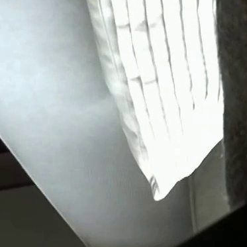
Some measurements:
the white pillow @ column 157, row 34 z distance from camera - 0.426 m
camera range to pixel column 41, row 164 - 0.701 m
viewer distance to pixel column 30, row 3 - 0.528 m
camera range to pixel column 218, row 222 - 0.114 m
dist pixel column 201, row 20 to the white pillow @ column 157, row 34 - 0.040 m
